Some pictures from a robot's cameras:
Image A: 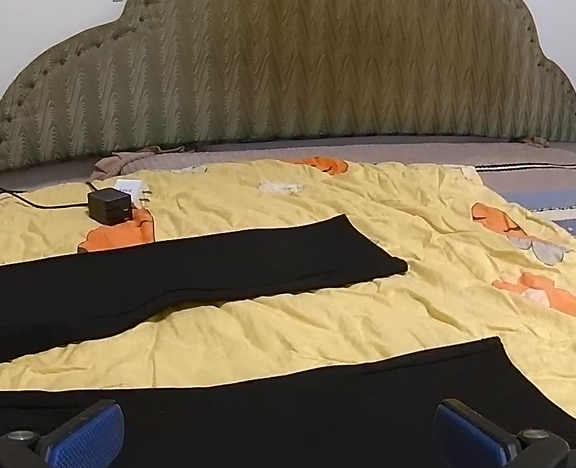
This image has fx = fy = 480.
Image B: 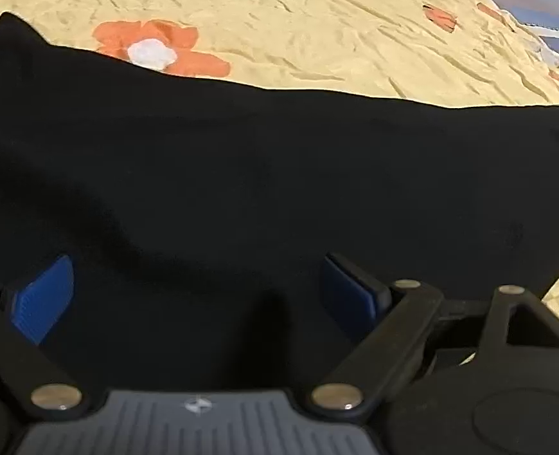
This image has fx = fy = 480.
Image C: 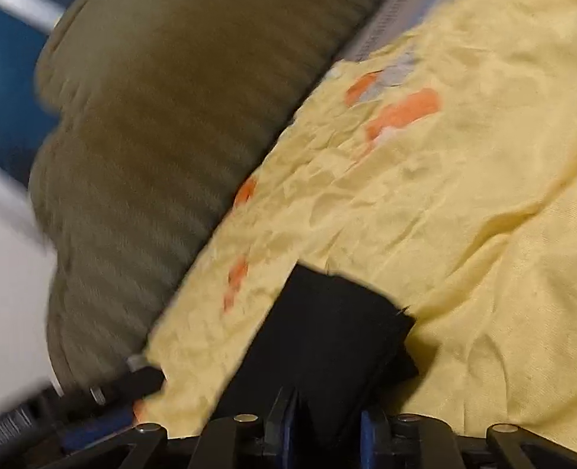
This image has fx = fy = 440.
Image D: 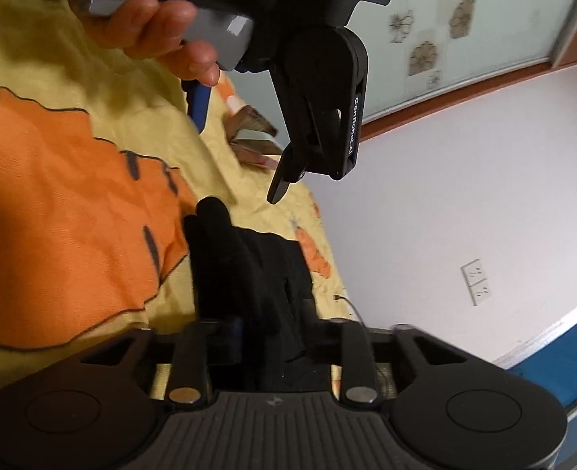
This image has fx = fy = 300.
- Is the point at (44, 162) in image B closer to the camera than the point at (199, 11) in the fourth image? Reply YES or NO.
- NO
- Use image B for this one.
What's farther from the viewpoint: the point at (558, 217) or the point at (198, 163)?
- the point at (558, 217)
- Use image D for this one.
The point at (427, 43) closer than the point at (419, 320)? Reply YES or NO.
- YES
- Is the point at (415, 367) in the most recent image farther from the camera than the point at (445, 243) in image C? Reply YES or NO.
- NO
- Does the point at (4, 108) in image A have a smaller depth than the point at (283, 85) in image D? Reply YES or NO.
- NO
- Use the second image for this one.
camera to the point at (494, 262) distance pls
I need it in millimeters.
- 239 mm
